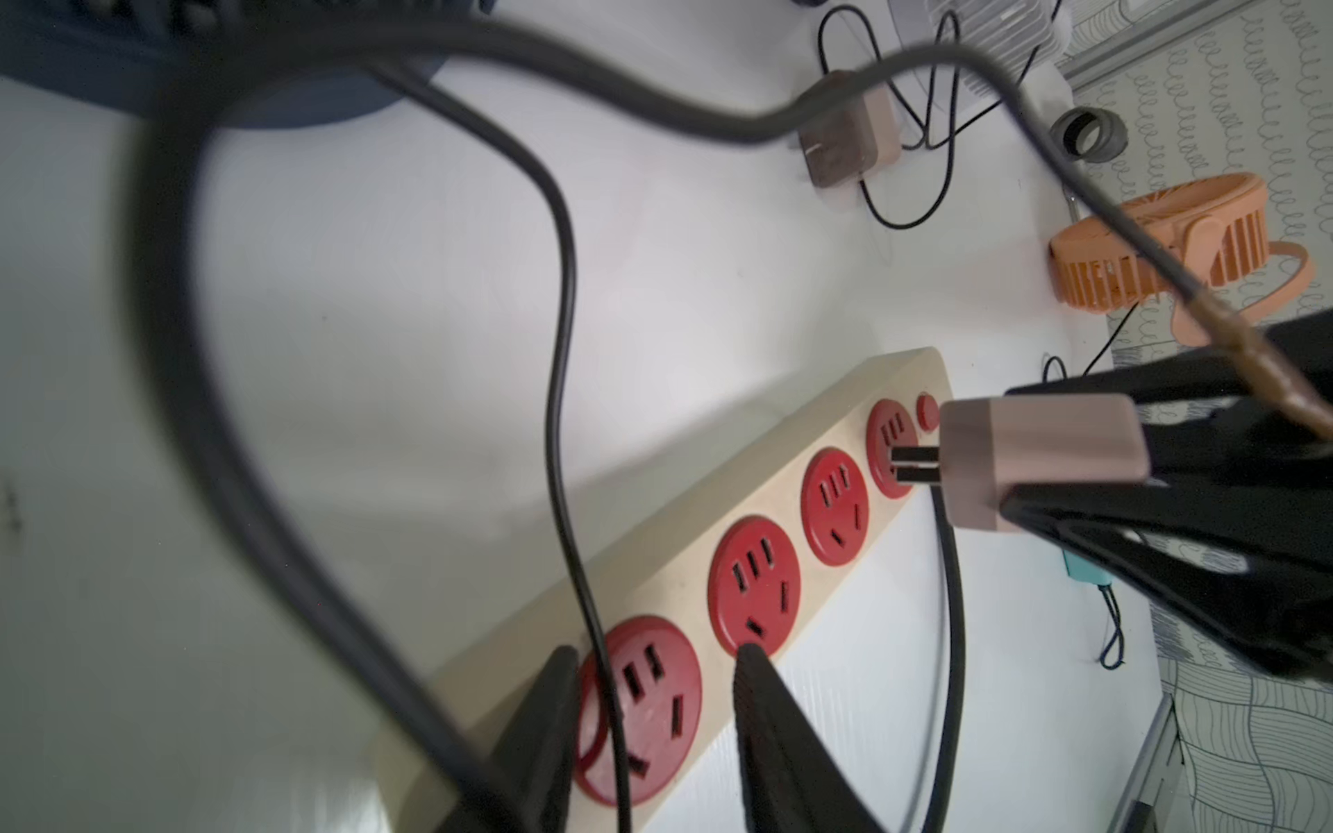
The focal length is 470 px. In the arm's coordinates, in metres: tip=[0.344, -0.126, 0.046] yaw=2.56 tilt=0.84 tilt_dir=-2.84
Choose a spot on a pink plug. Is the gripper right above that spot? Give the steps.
Pink plug: at (1039, 462)
Where the gripper would land: (636, 657)
Error right in the picture ≈ 0.101 m
Error up in the picture ≈ 0.040 m
Picture right, in the arm's axes = (cos(yaw), sin(yaw)) = (cos(2.56), sin(2.56)) = (-0.836, 0.549)
Picture up, in the arm's axes = (-sin(yaw), cos(yaw)) = (-0.549, -0.836)
Move = error right * picture right + error up * picture up = 0.101 * (-0.836, 0.549) + 0.040 * (-0.549, -0.836) = (-0.106, 0.022) m
Goal = tip + move = (0.344, -0.126) + (-0.106, 0.022) = (0.238, -0.104) m
Distance to move = sqrt((-0.106)^2 + 0.022^2) = 0.108 m
Lined up (within 0.02 m)? 0.108 >= 0.02, so no
